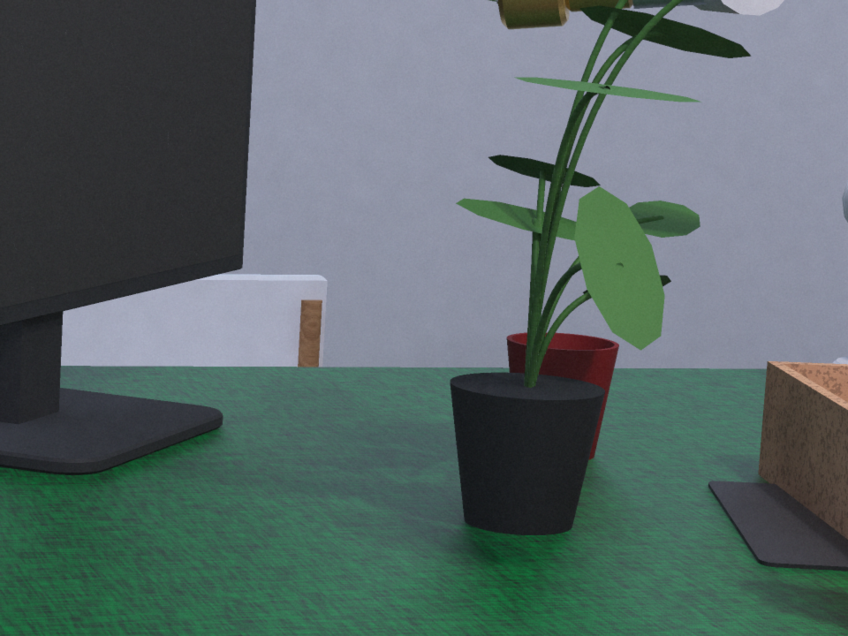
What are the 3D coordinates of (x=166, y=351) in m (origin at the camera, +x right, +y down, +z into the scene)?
(-0.322, 0.041, 3.217)

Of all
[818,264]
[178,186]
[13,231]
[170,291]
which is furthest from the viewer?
[818,264]

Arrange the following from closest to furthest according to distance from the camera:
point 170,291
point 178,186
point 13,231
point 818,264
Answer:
point 13,231 → point 178,186 → point 170,291 → point 818,264

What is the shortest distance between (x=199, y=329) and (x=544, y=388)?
1.79 meters

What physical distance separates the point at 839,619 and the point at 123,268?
624 millimetres

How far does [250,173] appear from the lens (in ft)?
14.18

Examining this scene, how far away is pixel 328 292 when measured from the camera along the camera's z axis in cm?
440.9

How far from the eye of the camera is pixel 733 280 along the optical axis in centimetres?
471.7

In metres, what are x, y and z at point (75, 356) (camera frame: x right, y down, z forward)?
(-0.429, 0.047, 3.172)

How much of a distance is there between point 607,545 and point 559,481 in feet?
0.15

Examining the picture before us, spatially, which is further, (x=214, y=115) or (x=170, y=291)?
(x=170, y=291)

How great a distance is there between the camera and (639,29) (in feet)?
4.83

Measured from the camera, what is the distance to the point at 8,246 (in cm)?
158.5

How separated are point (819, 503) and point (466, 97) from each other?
295.1cm

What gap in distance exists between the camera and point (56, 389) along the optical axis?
168.8 cm

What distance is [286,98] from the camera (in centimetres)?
432.6

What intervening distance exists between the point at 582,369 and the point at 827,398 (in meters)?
0.19

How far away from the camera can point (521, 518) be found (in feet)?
4.79

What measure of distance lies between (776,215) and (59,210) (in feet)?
10.54

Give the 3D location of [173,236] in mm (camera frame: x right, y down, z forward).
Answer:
(-176, -57, 1812)

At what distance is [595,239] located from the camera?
134.0cm

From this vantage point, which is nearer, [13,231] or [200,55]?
[13,231]
